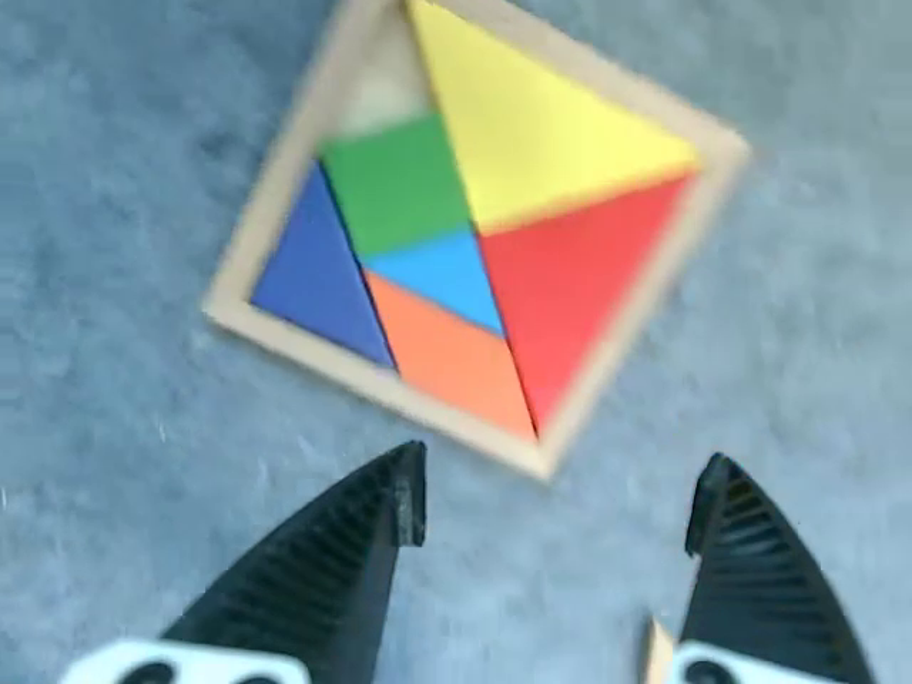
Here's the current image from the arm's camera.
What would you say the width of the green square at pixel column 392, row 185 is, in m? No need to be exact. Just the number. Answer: 0.03
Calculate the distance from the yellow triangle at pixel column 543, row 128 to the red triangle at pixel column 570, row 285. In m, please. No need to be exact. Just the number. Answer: 0.05
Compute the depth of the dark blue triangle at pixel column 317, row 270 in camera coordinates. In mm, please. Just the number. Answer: 190
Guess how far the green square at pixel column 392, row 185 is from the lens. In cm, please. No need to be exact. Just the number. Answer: 18
